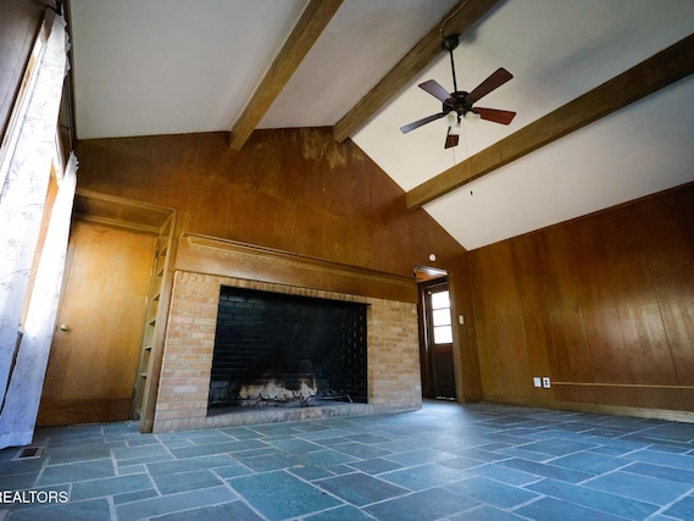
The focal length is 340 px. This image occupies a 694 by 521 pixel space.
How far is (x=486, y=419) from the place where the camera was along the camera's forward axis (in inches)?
157

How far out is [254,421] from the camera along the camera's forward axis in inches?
145

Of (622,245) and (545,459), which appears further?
(622,245)

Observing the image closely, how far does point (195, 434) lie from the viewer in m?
3.08

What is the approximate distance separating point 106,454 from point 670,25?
5.88m

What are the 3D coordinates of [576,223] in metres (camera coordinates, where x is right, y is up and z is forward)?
(3.44, 0.55, 5.04)

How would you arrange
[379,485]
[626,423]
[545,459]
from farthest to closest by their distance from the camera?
[626,423], [545,459], [379,485]

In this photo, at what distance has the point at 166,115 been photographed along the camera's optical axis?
3510 mm

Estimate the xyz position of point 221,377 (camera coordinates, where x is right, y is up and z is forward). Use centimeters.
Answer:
(-152, -142, 407)

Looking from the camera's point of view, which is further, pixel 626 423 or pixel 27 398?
pixel 626 423

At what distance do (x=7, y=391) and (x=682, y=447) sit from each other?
512cm

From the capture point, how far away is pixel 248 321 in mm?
4280

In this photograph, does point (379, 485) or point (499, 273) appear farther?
point (499, 273)

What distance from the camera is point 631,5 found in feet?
9.94

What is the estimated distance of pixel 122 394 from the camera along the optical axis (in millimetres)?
3827

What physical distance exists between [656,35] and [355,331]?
4.64 meters

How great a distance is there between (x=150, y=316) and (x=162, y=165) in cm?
177

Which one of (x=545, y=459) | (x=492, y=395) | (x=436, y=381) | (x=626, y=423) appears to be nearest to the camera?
(x=545, y=459)

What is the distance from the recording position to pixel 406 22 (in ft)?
11.6

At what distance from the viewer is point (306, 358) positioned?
15.3 feet

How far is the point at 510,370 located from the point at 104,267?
597 centimetres

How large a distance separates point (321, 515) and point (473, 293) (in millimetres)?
5403

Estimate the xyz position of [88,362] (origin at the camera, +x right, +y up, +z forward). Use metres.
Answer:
(-2.85, -1.13, 3.72)
